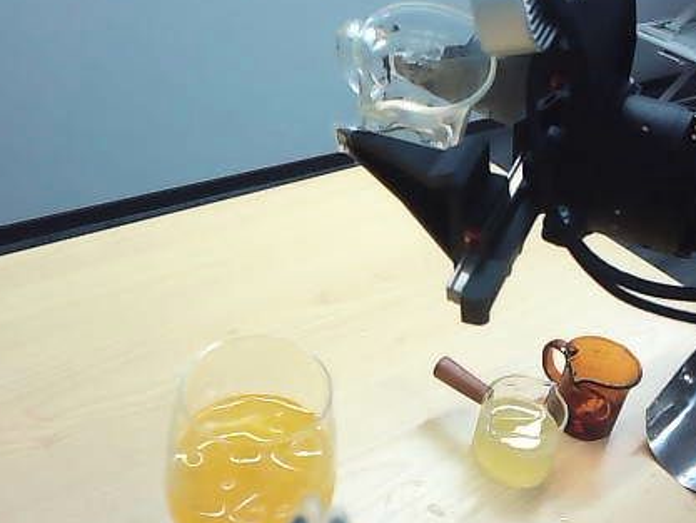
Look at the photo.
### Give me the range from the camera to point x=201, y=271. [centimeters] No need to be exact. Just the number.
72

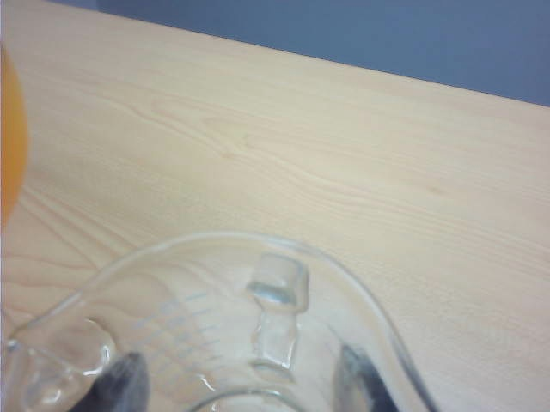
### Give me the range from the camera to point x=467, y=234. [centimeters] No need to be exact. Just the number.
26

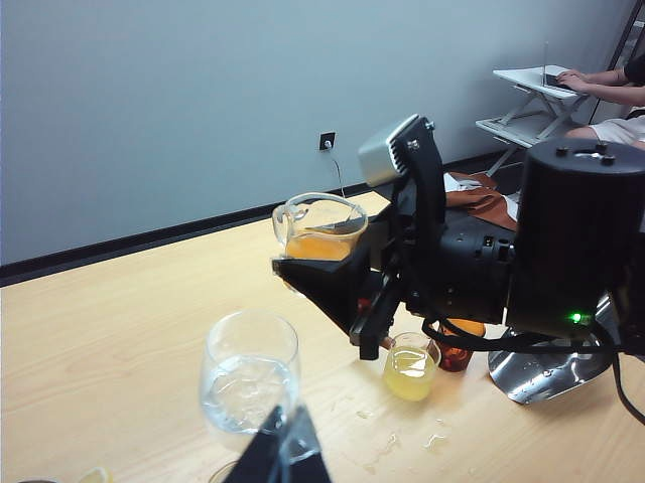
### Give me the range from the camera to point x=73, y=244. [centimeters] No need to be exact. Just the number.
187

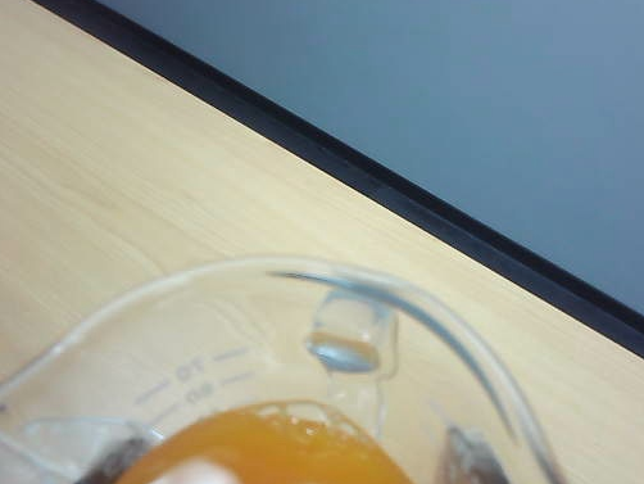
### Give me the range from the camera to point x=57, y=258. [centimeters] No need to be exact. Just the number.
44

